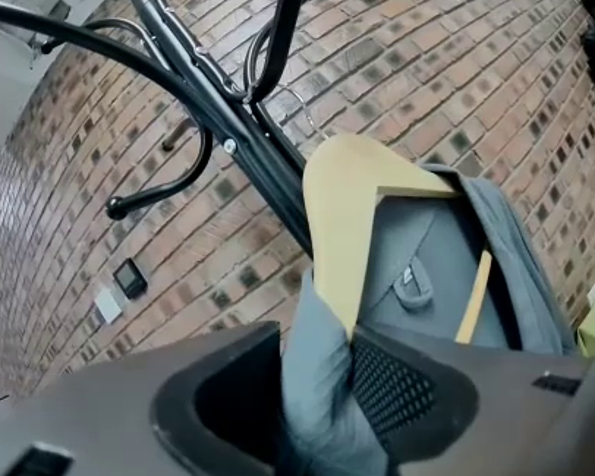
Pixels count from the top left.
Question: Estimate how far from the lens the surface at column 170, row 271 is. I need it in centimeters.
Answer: 55.4 centimeters from the camera.

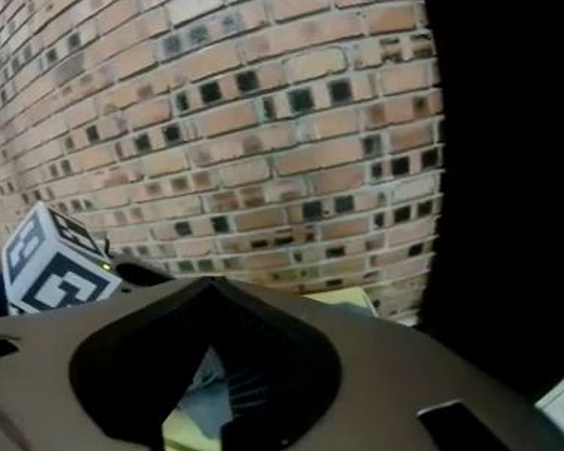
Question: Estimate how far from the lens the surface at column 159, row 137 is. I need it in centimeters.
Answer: 41.9 centimeters from the camera.

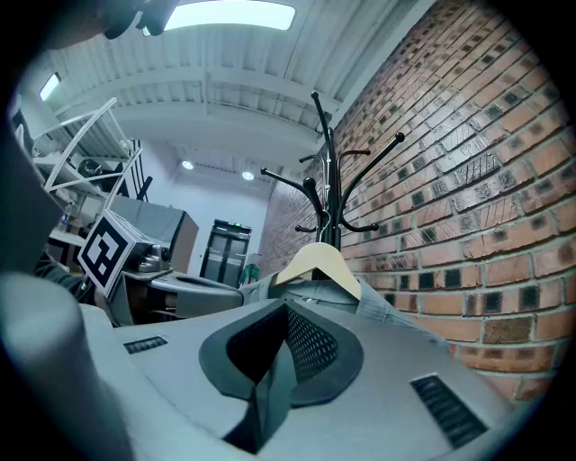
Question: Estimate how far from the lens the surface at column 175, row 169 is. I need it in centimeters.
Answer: 342.9 centimeters from the camera.

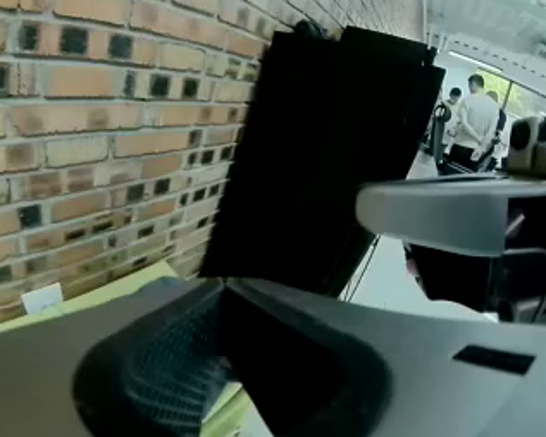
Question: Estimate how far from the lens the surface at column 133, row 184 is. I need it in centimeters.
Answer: 51.4 centimeters from the camera.

